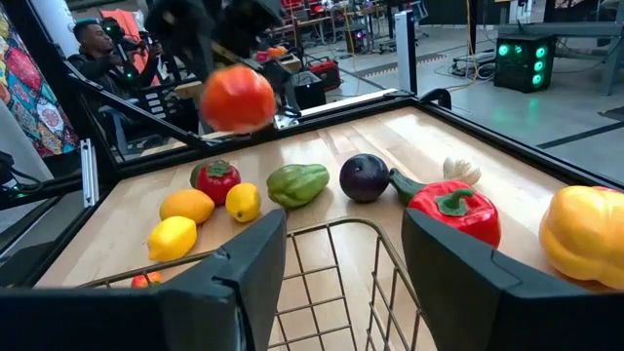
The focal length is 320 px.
Operator: Hit the garlic sideways toward the farthest side edge of the frame. Which way is that, right or left?
a. left
b. right
Robot: a.
Operator: Imagine arms parked at each side of the frame. Which arm, left or right, would need to stretch more to reach the garlic?
a. left
b. right
Robot: a.
Operator: Which way, left or right, should the yellow pepper at (x=581, y=228) be pushed, as seen from the camera, to bring it to the middle of the picture?
a. right
b. left
Robot: b.
Operator: Which side of the yellow pepper at (x=581, y=228) do I nudge, left or right, so it ends up closer to the middle of the image?
a. right
b. left
Robot: a.
Operator: If the dark fruit at (x=365, y=176) and the yellow pepper at (x=581, y=228) swapped places, would the dark fruit at (x=365, y=176) look bigger to the camera afterward?
a. yes
b. no
Robot: a.
